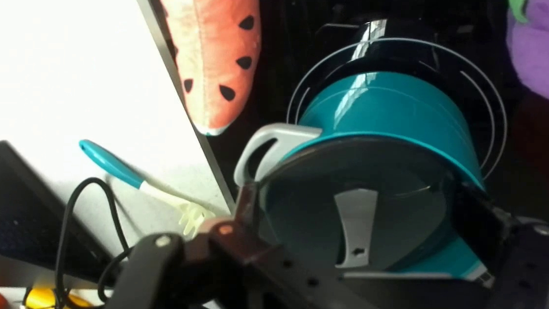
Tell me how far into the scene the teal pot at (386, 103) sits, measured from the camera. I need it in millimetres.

about 175 mm

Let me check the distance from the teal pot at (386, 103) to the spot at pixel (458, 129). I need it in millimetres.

about 41 mm

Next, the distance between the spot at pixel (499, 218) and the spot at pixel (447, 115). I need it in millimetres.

about 73 mm

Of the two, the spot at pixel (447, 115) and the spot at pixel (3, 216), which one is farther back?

the spot at pixel (3, 216)

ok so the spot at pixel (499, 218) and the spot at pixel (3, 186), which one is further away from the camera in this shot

the spot at pixel (3, 186)

